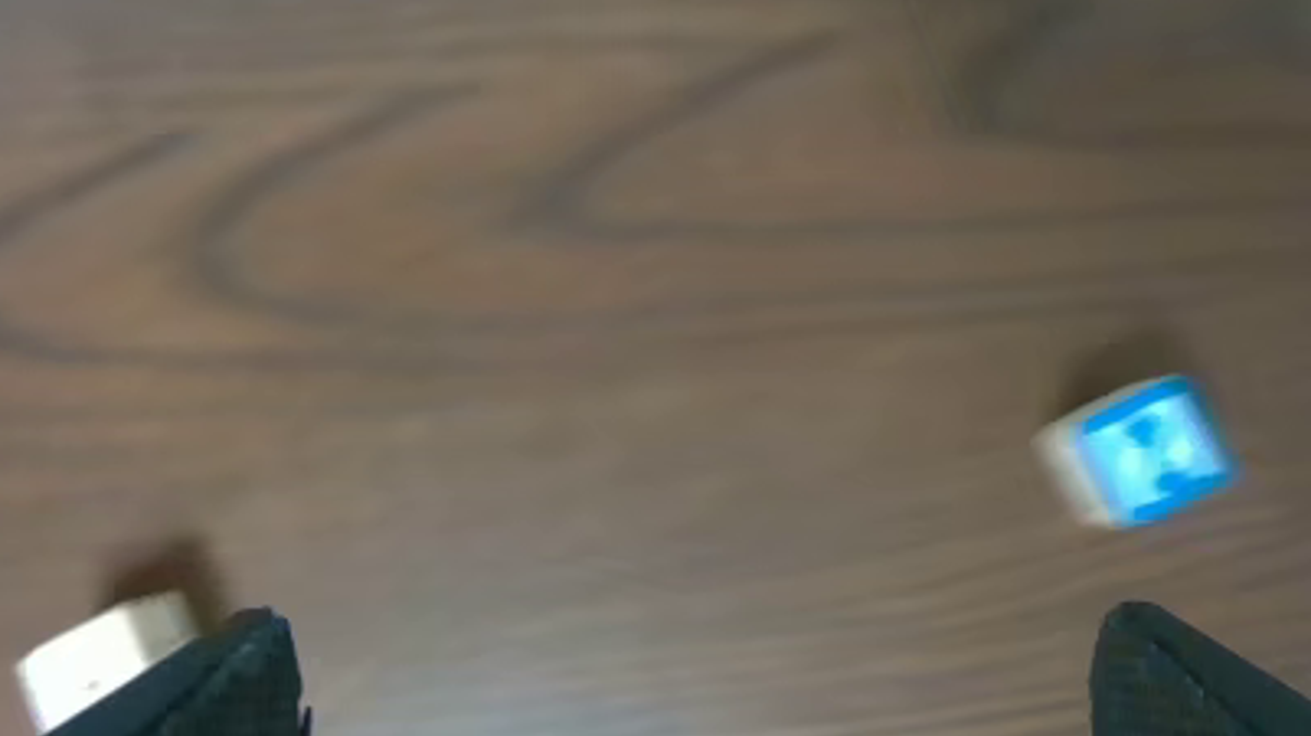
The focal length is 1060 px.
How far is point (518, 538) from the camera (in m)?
0.309
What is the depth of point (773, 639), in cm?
30.1
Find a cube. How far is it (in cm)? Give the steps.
Pixel: (1136, 456)
Opposite edges: (1105, 396), (1165, 516)
Size in pixels = √((1165 − 1105)² + (516 − 396)²) = 134 px
True size ≈ 3.4 cm
Distance = focal length × true size / size in pixels = 1060 × 3.4 / 134 = 26.9 cm
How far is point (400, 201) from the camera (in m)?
0.327
